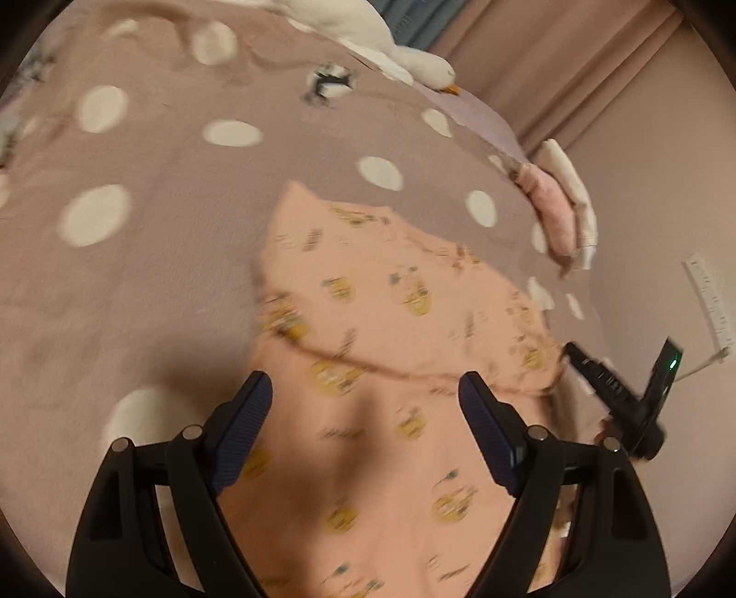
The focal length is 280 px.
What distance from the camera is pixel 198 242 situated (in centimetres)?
18.5

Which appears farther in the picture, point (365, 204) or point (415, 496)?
point (365, 204)

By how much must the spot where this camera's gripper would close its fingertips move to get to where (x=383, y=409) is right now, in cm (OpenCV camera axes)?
(1.1, 4.3, 6.2)

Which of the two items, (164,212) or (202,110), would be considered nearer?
(164,212)

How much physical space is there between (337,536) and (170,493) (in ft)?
0.335

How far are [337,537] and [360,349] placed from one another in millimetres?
136

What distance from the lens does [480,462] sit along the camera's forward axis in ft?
0.666

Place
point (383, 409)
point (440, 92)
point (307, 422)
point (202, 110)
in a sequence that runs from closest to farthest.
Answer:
point (307, 422) → point (383, 409) → point (202, 110) → point (440, 92)

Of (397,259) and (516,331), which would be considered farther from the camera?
(516,331)

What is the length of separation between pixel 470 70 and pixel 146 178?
125.4 cm

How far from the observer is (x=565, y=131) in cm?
98.0

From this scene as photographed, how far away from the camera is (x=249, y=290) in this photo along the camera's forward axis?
190 mm

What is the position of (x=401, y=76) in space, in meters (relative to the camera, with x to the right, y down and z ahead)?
(0.070, -0.472, 0.453)

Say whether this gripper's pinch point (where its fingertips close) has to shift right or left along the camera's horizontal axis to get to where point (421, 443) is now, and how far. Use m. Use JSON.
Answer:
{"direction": "right", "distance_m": 0.040}

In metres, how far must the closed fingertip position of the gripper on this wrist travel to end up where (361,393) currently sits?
0.068

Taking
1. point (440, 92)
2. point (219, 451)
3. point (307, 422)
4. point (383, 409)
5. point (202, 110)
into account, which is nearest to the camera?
point (219, 451)

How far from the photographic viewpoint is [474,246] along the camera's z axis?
0.385 metres

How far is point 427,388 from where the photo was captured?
219 millimetres

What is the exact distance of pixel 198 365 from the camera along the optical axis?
0.146 meters

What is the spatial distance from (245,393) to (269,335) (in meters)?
0.083

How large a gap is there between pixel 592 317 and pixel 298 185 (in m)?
0.740

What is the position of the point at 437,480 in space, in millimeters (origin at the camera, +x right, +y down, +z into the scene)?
(52, 135, 179)

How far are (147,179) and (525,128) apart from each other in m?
1.469

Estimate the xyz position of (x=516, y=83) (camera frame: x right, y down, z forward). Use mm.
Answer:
(657, -967, 840)

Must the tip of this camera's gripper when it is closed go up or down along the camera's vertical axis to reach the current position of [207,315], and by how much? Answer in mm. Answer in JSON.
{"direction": "up", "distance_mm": 26}

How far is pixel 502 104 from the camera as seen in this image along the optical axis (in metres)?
0.944

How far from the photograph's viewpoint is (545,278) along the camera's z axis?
1.549 ft
